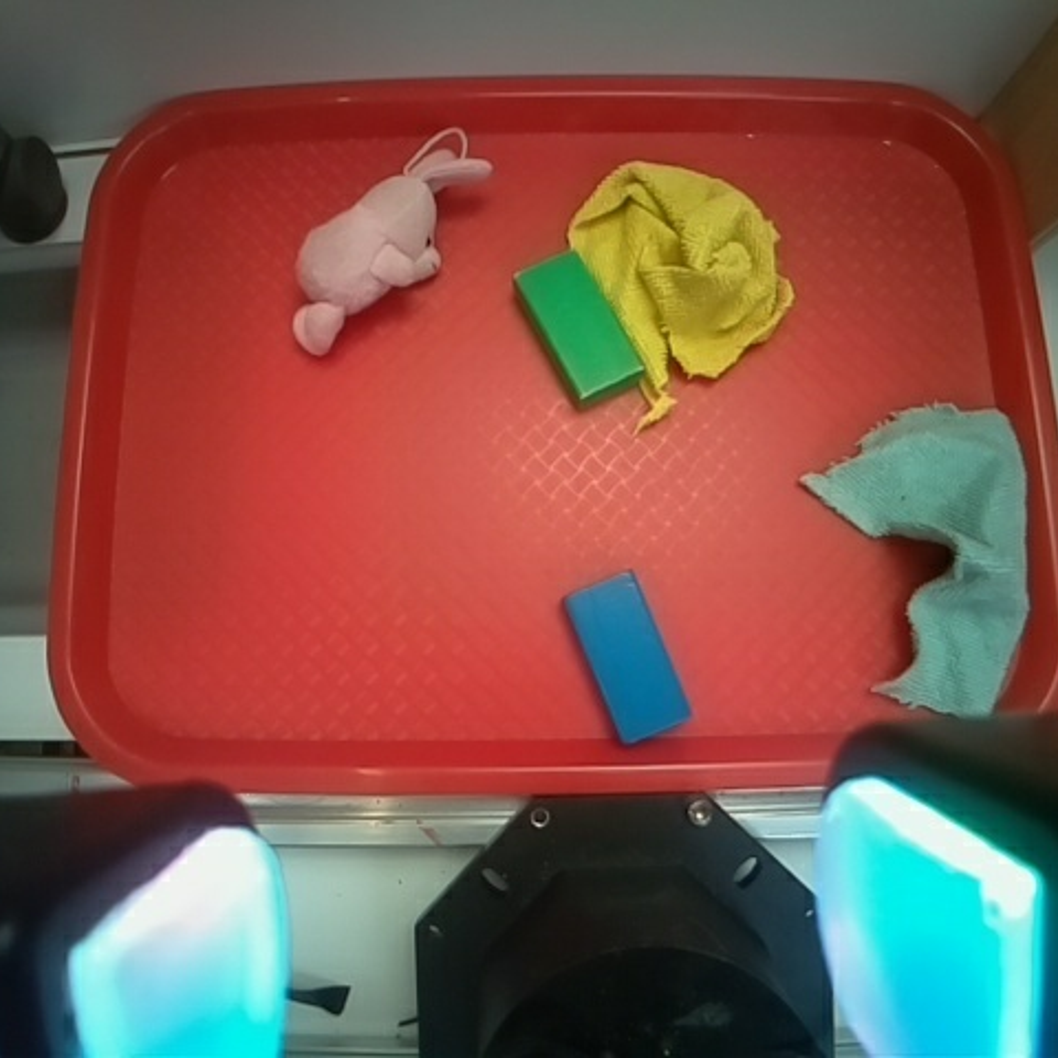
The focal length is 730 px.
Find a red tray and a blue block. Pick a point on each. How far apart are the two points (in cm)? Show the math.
Red tray: at (331, 664), depth ≈ 28.4 cm
Blue block: at (627, 653), depth ≈ 27.1 cm
Difference across the image ≈ 11.5 cm
Depth difference = 28.4 - 27.1 = 1.3 cm
Distance = √(difference across the image² + depth difference²) = √(11.5² + 1.3²) = 11.6 cm
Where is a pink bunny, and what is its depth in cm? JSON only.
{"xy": [375, 263], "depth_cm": 27.6}
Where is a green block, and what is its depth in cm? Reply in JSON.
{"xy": [576, 329], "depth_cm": 28.8}
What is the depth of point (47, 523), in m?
0.29
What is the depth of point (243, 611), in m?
0.29
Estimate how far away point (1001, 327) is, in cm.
30.3
